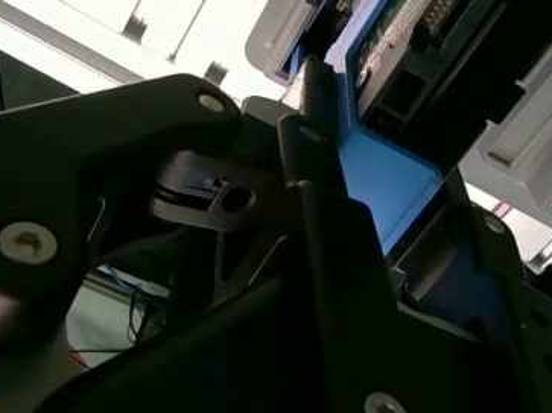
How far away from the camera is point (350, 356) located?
0.070 m

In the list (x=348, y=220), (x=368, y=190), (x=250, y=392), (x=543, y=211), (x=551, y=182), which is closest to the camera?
(x=250, y=392)

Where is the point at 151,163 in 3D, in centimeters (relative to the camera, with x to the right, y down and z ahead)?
(-2.0, -0.7, 9.9)

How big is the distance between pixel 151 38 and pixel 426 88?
0.585 feet

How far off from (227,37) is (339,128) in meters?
0.151

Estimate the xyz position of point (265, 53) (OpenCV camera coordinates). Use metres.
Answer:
(-0.005, -0.067, 0.261)

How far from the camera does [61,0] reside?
10.31 inches

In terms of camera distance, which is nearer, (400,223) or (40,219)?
(40,219)

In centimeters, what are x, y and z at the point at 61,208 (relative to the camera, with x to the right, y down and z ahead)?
(-2.6, 0.0, 7.6)

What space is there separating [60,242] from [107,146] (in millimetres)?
21

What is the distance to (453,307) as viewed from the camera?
10.8 centimetres

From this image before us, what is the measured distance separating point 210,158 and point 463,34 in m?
0.053

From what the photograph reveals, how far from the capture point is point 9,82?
1.174 metres

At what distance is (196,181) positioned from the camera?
108 millimetres

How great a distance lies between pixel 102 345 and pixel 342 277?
54.43 inches

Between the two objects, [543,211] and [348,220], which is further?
[543,211]

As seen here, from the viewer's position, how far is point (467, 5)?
10.7 centimetres

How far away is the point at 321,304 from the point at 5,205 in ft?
0.130

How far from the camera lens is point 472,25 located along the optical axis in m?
0.109

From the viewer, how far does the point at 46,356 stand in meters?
0.071

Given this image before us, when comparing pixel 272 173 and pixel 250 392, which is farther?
pixel 272 173

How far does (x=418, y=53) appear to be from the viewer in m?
0.116

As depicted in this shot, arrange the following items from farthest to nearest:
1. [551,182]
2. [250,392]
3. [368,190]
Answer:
1. [551,182]
2. [368,190]
3. [250,392]
